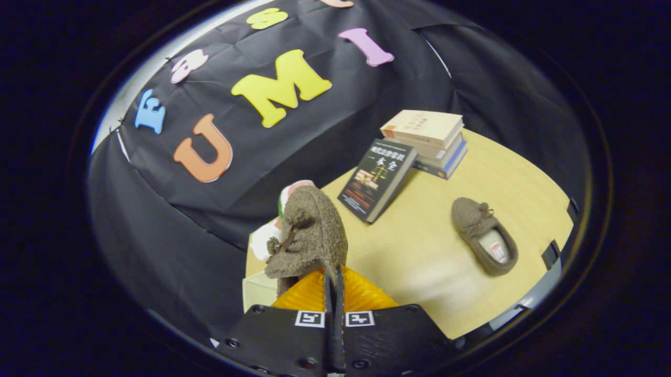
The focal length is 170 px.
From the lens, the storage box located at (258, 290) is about 13.9 in away.
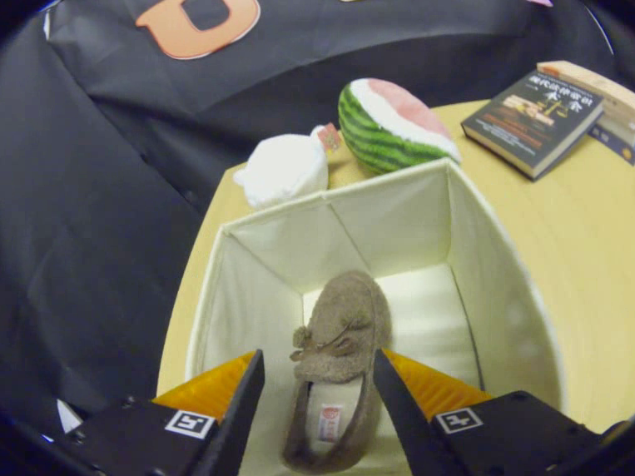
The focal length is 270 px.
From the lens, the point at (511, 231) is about 10.9 in away.
